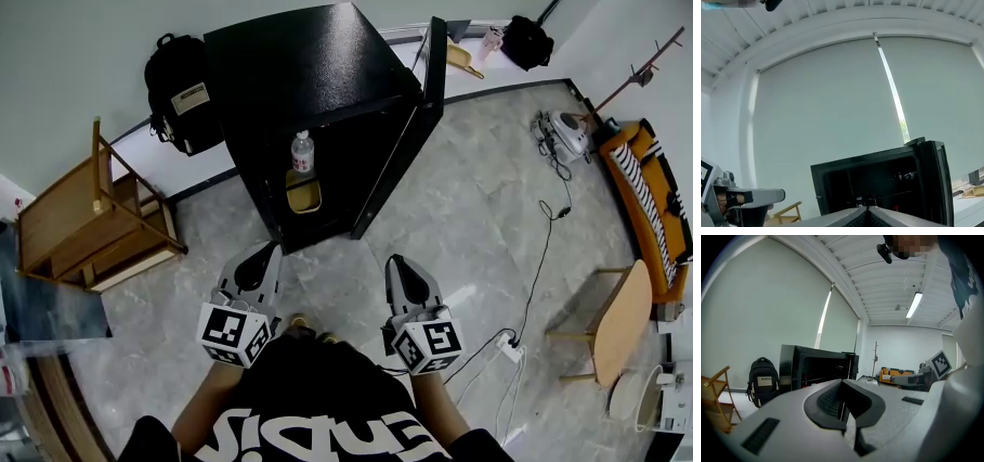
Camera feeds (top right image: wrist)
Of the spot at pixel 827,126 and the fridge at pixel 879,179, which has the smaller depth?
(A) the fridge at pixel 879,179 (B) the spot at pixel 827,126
A
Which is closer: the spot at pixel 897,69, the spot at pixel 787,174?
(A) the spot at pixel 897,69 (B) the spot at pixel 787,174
B
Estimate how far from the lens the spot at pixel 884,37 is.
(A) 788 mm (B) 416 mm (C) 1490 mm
C
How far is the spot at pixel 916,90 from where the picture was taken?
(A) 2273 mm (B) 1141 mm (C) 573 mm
B
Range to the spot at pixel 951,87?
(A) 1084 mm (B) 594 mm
A
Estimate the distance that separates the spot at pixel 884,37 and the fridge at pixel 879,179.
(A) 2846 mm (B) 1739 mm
B
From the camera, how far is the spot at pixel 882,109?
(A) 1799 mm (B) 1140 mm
B
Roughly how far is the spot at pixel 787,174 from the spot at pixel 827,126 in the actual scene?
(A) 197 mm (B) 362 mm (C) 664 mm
C
